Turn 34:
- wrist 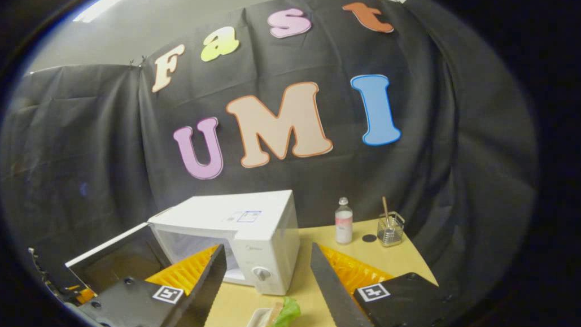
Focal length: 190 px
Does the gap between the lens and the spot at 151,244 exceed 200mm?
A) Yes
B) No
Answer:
A
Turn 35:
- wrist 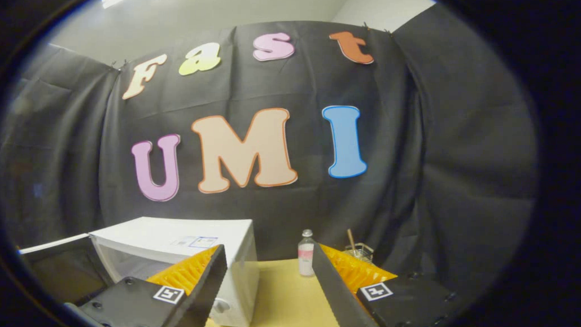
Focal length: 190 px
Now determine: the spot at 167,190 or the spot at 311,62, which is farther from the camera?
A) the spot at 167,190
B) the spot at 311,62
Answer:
B
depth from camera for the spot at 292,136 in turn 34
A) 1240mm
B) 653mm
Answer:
B
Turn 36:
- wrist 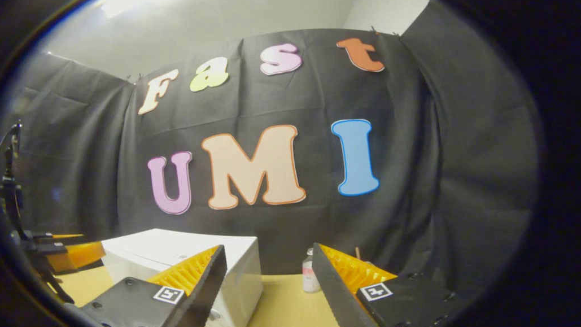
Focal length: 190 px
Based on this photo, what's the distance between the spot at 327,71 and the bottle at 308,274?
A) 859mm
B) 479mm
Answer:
A
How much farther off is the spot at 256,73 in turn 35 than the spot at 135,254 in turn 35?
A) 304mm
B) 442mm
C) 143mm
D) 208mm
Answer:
B
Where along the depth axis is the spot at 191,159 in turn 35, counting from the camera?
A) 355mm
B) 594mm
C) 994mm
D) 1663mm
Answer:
B
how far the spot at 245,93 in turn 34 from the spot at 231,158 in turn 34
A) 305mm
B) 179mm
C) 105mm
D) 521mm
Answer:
A
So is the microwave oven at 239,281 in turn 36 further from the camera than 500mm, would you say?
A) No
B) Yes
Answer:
A
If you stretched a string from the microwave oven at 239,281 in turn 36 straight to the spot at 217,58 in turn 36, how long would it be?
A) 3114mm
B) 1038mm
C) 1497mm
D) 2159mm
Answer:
B
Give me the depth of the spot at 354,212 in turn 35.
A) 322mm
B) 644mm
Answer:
B
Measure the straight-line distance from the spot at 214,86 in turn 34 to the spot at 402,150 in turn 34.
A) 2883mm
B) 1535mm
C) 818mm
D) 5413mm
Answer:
C
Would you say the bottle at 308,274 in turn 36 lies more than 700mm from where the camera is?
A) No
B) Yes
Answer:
A
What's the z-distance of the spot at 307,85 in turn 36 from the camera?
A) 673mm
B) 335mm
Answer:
A
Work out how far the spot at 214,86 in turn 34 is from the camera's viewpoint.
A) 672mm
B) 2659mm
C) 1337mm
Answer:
A
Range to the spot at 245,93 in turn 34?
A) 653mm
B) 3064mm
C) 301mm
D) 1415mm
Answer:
A
